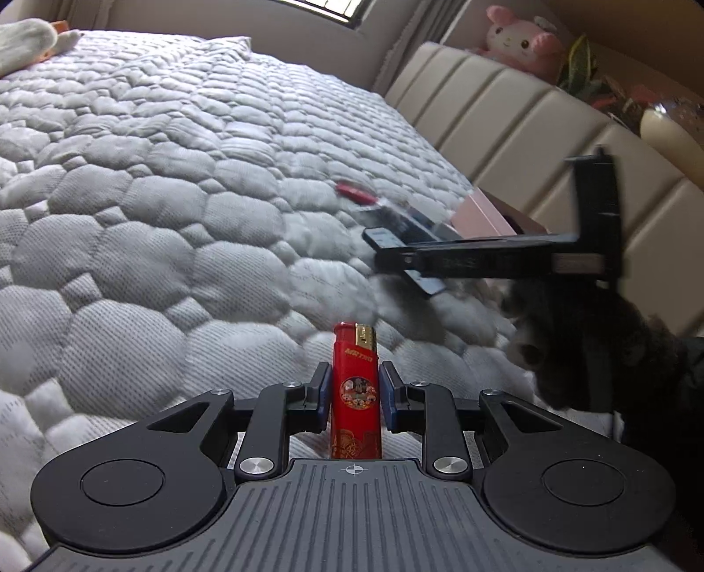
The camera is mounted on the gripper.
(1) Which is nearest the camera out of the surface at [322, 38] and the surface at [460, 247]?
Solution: The surface at [460, 247]
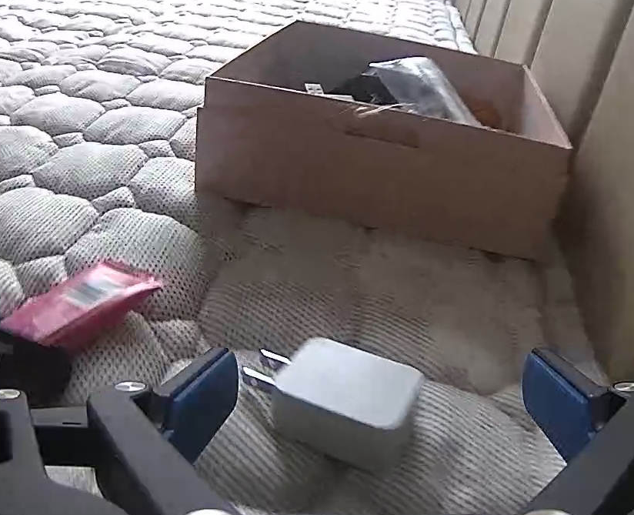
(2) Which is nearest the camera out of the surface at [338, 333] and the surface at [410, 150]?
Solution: The surface at [338, 333]
